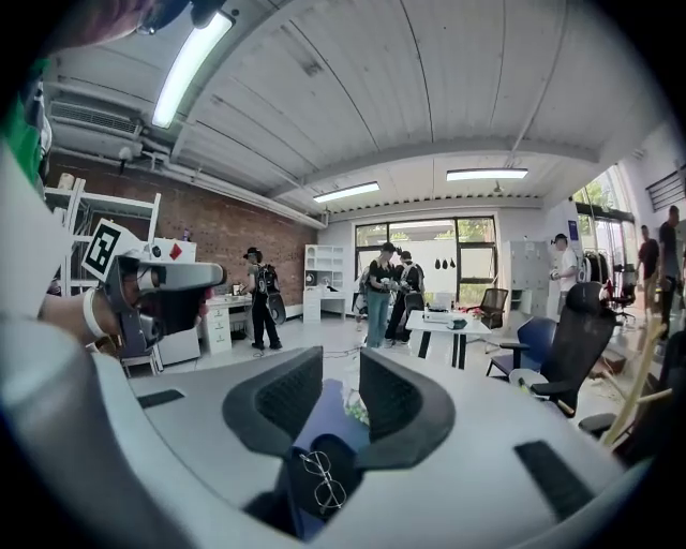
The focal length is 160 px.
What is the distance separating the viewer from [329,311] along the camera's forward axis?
4.772m

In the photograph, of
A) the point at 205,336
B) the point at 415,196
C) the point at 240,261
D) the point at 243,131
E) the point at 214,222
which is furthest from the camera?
the point at 415,196

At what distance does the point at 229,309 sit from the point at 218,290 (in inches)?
16.29

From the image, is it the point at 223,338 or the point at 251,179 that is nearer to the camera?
the point at 223,338

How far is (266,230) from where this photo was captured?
134.96 inches

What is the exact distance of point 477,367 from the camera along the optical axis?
1613mm

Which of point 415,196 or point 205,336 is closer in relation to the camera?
point 205,336

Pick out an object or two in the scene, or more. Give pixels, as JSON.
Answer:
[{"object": "glasses", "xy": [327, 481]}]

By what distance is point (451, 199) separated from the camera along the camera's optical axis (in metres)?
3.136

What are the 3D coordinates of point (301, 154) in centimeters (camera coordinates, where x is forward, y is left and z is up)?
(211.6, 57.2, 174.1)

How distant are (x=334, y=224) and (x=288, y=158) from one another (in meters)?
2.701

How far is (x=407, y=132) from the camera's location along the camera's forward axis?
156.9 cm

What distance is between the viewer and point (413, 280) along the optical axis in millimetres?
2498

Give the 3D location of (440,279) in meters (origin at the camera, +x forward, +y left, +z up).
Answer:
(3.646, -2.472, -0.215)

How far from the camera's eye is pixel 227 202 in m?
2.597

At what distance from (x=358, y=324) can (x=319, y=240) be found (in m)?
2.797

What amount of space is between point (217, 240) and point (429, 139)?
3.662 metres

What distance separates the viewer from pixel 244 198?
2714 millimetres
